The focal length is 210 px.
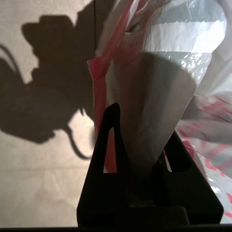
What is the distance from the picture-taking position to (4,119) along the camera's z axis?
38.0 centimetres

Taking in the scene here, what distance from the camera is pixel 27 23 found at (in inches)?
12.95

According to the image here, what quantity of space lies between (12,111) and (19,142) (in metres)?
0.06

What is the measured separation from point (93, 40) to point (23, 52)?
116 millimetres

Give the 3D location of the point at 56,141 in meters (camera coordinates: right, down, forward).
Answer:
(-0.116, 0.049, 0.408)

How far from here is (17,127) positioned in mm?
388

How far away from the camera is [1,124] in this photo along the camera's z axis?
38.3 cm

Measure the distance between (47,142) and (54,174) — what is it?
3.00 inches

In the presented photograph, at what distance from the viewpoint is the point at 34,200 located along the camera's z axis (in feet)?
1.47

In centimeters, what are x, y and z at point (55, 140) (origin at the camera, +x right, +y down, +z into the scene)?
(-11.7, 4.8, 40.7)

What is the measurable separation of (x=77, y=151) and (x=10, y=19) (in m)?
0.26

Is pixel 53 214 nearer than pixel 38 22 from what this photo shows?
No

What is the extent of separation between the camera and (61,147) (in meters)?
0.41

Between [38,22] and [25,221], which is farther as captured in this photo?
[25,221]

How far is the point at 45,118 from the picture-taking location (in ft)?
1.27

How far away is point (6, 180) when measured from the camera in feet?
1.40

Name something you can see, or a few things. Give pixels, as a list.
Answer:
- new bag (144, 128)
